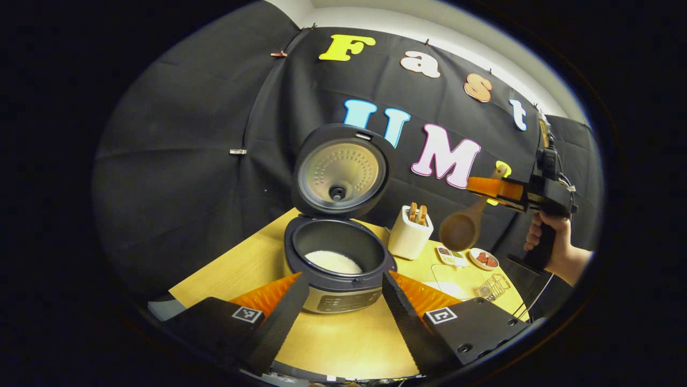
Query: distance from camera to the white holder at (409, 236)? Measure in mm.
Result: Roughly 554 mm
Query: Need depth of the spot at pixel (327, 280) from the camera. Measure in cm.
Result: Roughly 24.5 cm
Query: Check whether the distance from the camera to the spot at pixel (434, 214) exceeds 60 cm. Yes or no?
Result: Yes
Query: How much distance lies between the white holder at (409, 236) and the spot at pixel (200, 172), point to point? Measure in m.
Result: Roughly 0.933 m
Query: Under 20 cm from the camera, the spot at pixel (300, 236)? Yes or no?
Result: No
